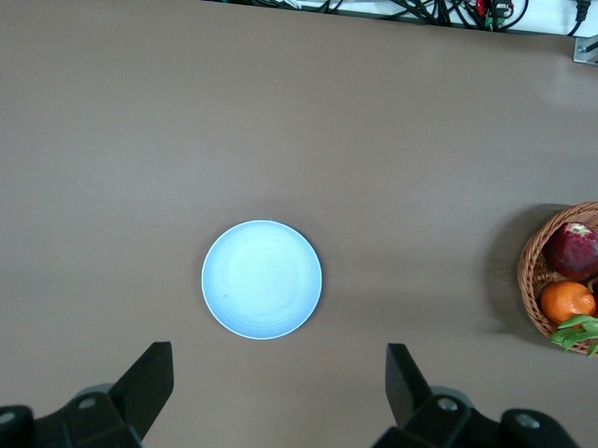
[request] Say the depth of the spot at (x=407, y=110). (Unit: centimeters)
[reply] 62 cm
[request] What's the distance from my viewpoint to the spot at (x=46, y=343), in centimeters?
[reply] 61 cm
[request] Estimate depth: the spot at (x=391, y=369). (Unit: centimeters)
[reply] 14 cm
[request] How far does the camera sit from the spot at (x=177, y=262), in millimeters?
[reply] 615 mm
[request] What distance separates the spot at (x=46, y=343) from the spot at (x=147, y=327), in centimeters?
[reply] 17 cm
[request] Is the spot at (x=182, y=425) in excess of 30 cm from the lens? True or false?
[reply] true
